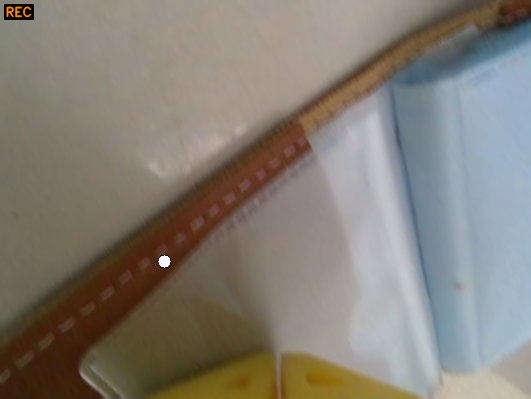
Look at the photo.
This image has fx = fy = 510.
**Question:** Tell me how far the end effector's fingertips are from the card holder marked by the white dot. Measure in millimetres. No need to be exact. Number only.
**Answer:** 36

